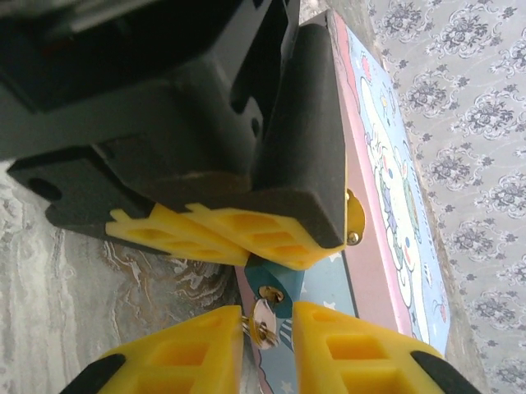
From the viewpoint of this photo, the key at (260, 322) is 3.7 in away.
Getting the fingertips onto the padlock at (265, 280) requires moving 0.0 in to the left, 0.3 in up and 0.3 in forward.
